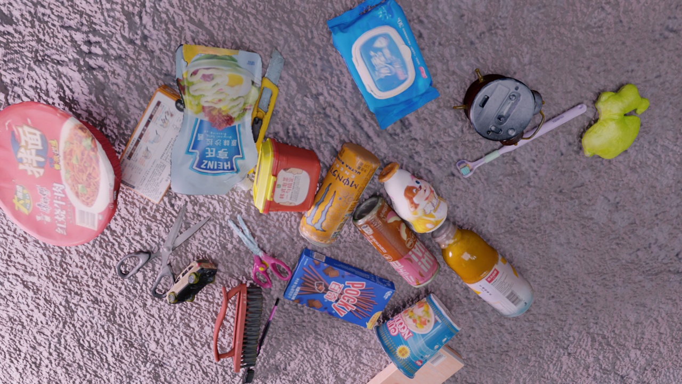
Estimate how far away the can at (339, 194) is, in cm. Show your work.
Edges: (364, 148), (310, 242)
True size parallel to the image plane ~ 15.3 cm
Size in pixels = sqrt((364 - 310)**2 + (242 - 148)**2) = 108 px
Focal length ~ 490 px
Depth = focal length * true size / size in pixels = 490 * 15.3 / 108 = 69.4 cm
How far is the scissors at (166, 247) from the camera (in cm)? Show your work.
Edges: (208, 217), (161, 298)
True size parallel to the image plane ~ 14.3 cm
Size in pixels = sqrt((208 - 161)**2 + (298 - 217)**2) = 94 px
Depth = focal length * true size / size in pixels = 490 * 14.3 / 94 = 74.5 cm
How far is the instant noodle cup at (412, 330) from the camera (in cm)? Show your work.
Edges: (388, 356), (449, 313)
True size parallel to the image plane ~ 11.7 cm
Size in pixels = sqrt((449 - 388)**2 + (356 - 313)**2) = 75 px
Depth = focal length * true size / size in pixels = 490 * 11.7 / 75 = 76.4 cm
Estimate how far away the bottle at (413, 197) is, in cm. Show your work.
Edges: (385, 166), (439, 227)
True size parallel to the image plane ~ 11.4 cm
Size in pixels = sqrt((439 - 385)**2 + (227 - 166)**2) = 81 px
Depth = focal length * true size / size in pixels = 490 * 11.4 / 81 = 69.0 cm
